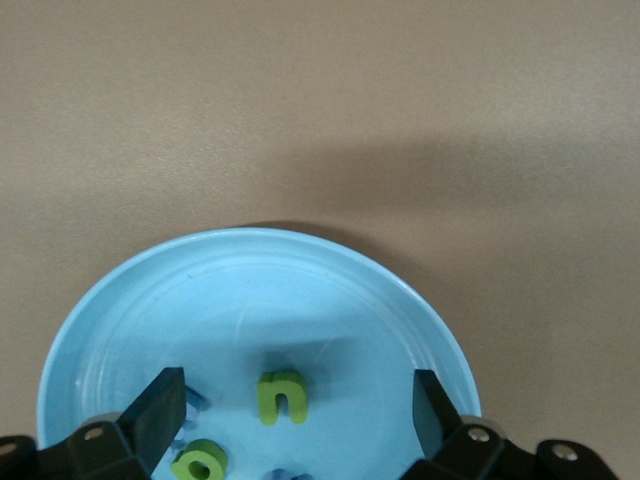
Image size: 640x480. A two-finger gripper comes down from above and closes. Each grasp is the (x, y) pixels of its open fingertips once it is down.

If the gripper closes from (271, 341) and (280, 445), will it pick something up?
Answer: Yes

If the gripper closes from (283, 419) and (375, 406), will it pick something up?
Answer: No

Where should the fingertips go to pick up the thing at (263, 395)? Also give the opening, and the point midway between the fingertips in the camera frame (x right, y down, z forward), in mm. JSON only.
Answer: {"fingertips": [[237, 397], [331, 392]], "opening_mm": 46, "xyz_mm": [-19, 74, 190]}

